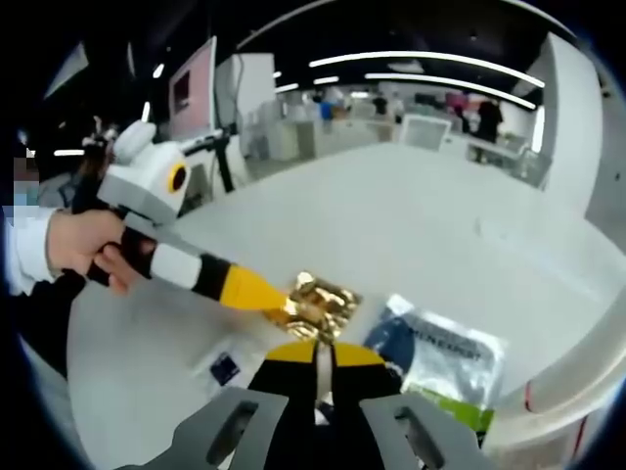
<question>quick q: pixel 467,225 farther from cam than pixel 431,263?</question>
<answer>yep</answer>
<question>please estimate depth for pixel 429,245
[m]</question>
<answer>0.227 meters, roughly.</answer>
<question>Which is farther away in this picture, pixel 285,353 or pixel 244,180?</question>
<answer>Pixel 244,180, it's more distant.</answer>
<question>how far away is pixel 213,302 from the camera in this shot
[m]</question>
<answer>Pixel 213,302 sits about 0.176 meters away.</answer>
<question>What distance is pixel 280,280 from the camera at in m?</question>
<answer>Around 0.198 meters.</answer>
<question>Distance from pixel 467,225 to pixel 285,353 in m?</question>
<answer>Best guess: 0.299 meters.</answer>
